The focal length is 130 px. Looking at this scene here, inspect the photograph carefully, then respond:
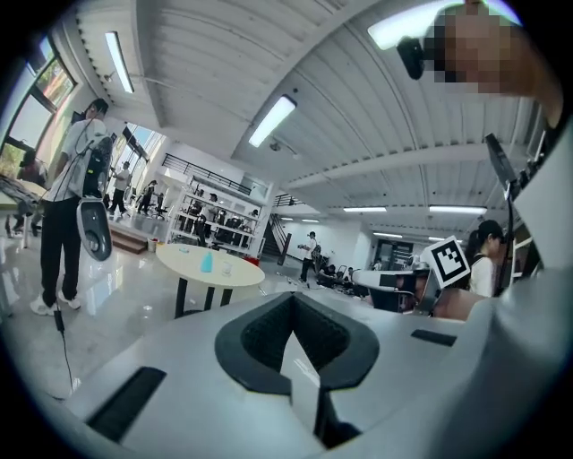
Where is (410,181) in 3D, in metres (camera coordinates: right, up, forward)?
(2.407, 0.928, 2.071)

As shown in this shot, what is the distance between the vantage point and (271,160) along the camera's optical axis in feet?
10.254

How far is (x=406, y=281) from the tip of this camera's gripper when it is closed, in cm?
17.6

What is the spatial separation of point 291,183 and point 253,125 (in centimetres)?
208.4

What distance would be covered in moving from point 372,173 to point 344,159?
2.273ft

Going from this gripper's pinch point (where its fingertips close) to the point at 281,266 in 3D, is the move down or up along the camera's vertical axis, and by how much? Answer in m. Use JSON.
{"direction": "down", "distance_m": 1.281}

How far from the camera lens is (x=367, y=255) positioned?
5.530m

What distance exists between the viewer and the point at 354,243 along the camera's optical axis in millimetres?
5137

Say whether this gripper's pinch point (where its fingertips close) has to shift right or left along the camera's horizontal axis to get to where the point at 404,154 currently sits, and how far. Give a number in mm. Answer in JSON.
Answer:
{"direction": "right", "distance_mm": 1750}

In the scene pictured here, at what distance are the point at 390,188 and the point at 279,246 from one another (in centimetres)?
567.0

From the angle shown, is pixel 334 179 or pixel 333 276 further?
pixel 333 276

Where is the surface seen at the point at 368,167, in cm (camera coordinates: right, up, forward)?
(139.3, 107.6, 206.5)

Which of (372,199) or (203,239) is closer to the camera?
(203,239)

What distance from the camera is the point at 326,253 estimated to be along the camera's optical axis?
583.8 cm

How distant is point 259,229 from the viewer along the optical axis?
135.66 inches

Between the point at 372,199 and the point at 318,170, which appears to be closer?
the point at 318,170

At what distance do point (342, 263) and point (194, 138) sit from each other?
6.379m

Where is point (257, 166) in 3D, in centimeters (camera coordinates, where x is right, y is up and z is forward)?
(-89.9, 175.0, 356.6)

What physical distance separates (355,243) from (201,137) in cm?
608.1

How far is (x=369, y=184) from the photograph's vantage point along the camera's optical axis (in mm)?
2788

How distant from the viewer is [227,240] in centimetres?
364.5

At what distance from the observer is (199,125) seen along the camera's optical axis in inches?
85.27

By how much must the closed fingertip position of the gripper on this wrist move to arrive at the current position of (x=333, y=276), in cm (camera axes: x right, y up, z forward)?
(162.0, -173.0, 457.7)

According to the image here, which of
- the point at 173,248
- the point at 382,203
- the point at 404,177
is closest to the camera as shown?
the point at 173,248

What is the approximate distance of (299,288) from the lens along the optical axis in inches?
138.33

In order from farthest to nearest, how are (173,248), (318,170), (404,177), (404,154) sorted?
(318,170)
(404,177)
(404,154)
(173,248)

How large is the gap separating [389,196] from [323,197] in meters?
2.109
